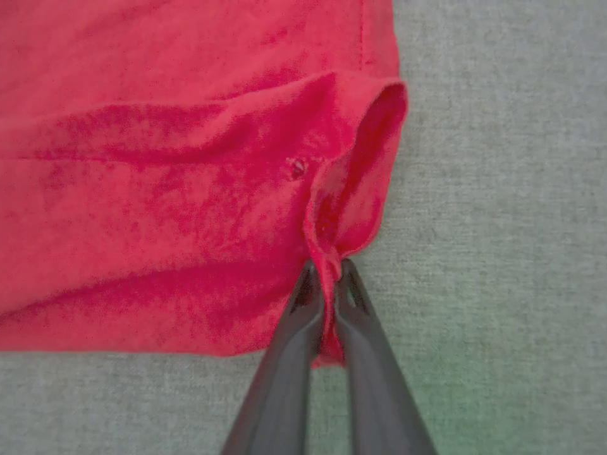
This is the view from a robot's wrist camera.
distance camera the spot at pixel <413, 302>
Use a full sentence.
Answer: The distance between the camera and the spot at pixel <413, 302> comes out to 9.7 cm.
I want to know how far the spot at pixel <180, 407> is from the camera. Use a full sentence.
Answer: The distance from the camera to the spot at pixel <180, 407> is 10.0 cm.
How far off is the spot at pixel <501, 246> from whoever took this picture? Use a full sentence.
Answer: The scene depth at the spot at pixel <501, 246> is 9.6 cm.
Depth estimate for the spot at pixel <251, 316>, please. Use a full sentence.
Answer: The distance between the camera and the spot at pixel <251, 316> comes out to 9.8 cm.
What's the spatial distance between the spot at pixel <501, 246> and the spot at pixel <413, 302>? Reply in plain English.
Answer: Straight-line distance, the spot at pixel <501, 246> to the spot at pixel <413, 302>: 3.5 cm.
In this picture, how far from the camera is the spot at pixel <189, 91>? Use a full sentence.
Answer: The range from the camera to the spot at pixel <189, 91> is 11.3 cm.
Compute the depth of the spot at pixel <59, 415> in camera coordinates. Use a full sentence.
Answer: Looking through the camera, the spot at pixel <59, 415> is about 10.4 cm away.
